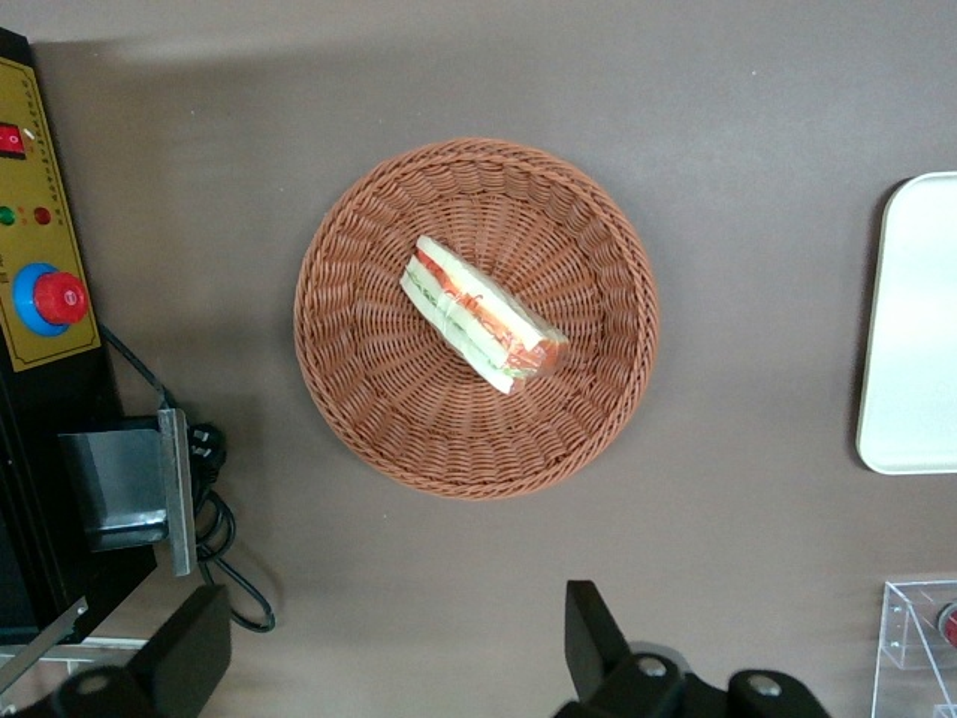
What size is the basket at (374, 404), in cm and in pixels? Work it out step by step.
Actual size ≈ 29.2 cm
Edge pixels: (293, 319), (658, 319)
Apparent size = 658 − 293 = 365 px
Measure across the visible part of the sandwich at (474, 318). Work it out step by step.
Actual size ≈ 5.6 cm
Edge pixels: (453, 346), (499, 286)
Apparent size = √((499 − 453)² + (346 − 286)²) = 76 px
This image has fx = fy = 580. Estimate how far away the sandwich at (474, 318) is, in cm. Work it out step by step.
Depth = focal length × actual size / apparent size = 580 × 5.6 / 76 = 42.7 cm
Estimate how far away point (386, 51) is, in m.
0.471
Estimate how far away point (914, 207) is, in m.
0.479
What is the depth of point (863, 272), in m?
0.497
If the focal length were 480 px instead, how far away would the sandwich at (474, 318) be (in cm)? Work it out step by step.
Depth = focal length × actual size / apparent size = 480 × 5.6 / 76 = 35.4 cm
